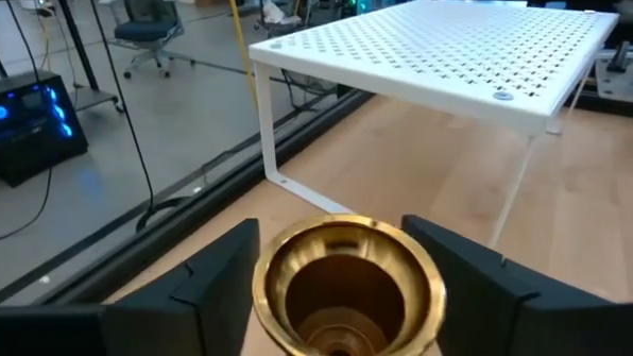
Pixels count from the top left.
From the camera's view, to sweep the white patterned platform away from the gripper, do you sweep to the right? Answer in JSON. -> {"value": "yes"}
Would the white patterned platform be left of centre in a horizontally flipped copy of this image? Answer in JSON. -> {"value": "yes"}
